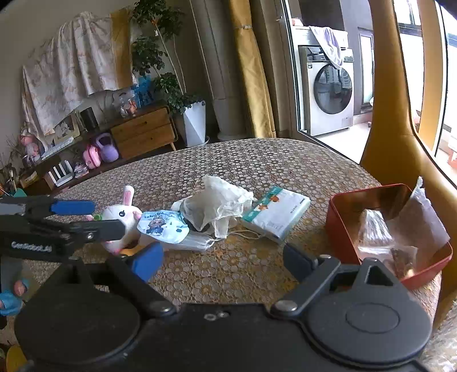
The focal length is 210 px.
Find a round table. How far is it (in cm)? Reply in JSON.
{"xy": [257, 163], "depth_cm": 55.9}
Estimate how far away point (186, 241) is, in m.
0.343
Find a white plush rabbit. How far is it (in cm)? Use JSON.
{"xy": [124, 215], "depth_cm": 36.8}
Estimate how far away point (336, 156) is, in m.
0.520
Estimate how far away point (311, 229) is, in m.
0.353
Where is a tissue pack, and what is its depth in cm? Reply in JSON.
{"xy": [277, 212], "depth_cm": 37.2}
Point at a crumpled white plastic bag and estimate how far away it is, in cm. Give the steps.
Pixel: (220, 203)
Edge pixels: (194, 227), (230, 183)
Apparent span = sqrt((230 - 194)^2 + (227 - 183)^2) = 57 px
Real span ≈ 10.5 cm
Depth = focal length * real span / apparent span = 210 * 10.5 / 57 = 38.7 cm
